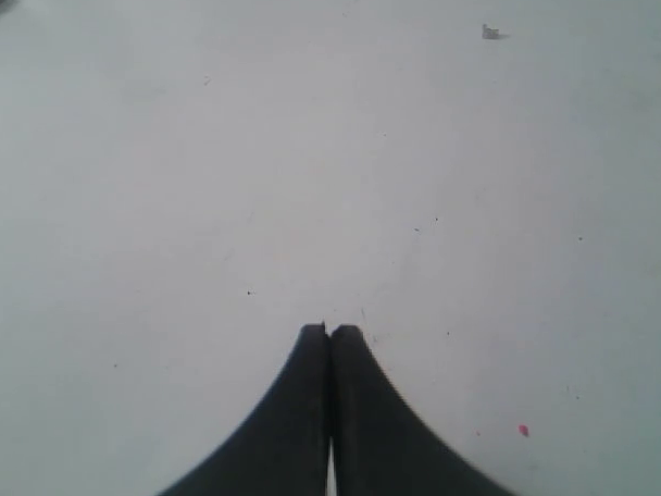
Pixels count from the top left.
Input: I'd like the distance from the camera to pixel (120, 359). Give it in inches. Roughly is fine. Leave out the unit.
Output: 11
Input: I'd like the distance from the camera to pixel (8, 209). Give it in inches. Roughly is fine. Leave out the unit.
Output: 15
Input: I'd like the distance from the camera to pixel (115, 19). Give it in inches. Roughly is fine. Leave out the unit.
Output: 24
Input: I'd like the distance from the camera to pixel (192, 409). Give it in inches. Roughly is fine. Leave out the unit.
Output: 10
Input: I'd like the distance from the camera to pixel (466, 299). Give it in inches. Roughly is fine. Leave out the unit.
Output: 12
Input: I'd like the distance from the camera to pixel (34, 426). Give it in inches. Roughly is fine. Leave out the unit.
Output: 10
